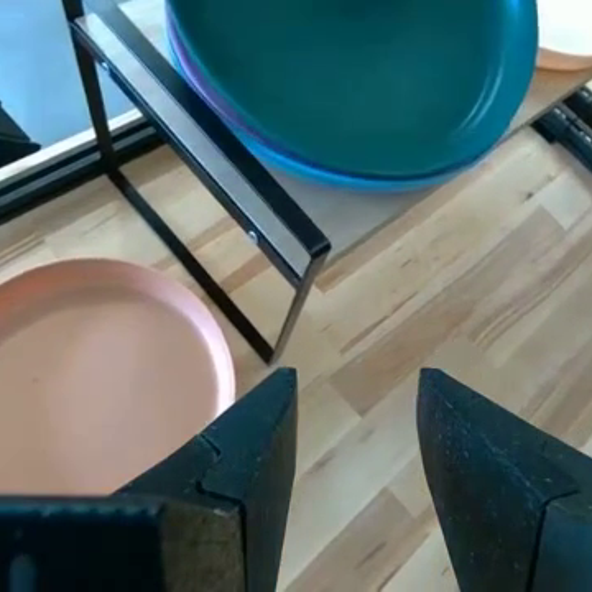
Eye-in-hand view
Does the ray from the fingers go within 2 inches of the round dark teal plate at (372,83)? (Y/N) N.
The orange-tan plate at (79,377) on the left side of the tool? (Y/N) Y.
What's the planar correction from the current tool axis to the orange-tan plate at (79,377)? Left 6.6 inches and down 4.5 inches.
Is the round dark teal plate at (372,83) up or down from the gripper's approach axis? Up.
